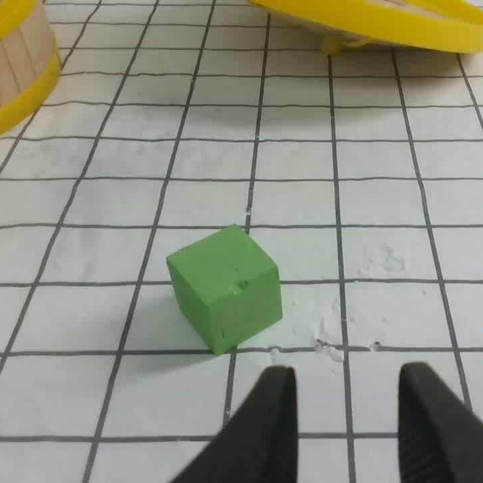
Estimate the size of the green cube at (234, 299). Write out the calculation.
Physical size ≈ 4.7 cm
Edge pixels: (202, 239), (254, 335)
Apparent size = √((254 − 202)² + (335 − 239)²) = 109 px
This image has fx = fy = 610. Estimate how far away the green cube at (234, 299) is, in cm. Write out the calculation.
Distance from the camera = focal length × physical size ÷ apparent size = 610 × 4.7 ÷ 109 = 26.3 cm
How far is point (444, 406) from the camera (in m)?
0.097
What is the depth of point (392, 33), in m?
0.360
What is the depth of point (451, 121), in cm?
39.5
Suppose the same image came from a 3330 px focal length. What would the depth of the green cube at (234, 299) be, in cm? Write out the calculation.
Distance from the camera = focal length × physical size ÷ apparent size = 3330 × 4.7 ÷ 109 = 143.6 cm
